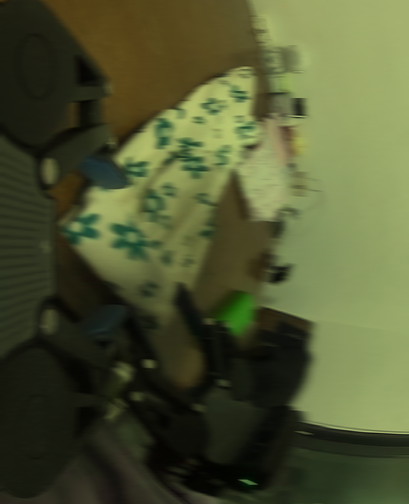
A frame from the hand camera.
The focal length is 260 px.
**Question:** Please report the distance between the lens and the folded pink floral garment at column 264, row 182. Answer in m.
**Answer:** 0.457 metres

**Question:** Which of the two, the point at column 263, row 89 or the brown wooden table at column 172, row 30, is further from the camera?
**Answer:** The point at column 263, row 89

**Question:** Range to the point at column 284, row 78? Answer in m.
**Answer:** 0.597 metres

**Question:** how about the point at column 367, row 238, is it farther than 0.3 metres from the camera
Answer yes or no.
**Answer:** Yes

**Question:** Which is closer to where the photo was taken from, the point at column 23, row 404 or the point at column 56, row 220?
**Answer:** The point at column 23, row 404

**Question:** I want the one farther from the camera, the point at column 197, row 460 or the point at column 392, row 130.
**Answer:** The point at column 392, row 130

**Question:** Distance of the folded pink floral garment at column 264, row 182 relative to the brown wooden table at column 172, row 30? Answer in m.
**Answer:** 0.309 metres

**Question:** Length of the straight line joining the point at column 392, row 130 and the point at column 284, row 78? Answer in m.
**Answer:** 0.363 metres

